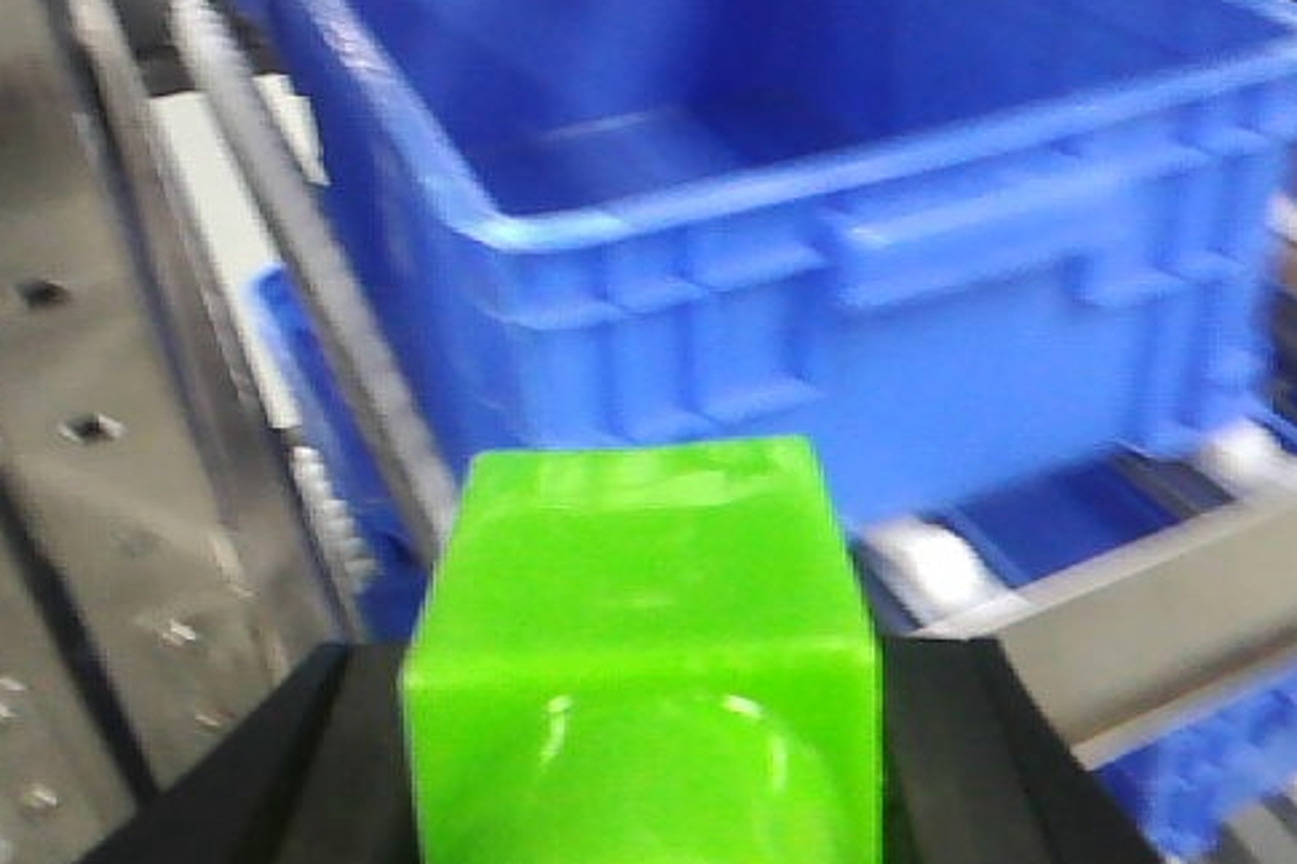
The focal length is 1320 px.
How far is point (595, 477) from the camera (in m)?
0.12
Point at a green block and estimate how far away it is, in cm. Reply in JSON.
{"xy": [645, 667], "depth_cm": 9.4}
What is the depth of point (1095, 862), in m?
0.08
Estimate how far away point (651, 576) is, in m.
0.10
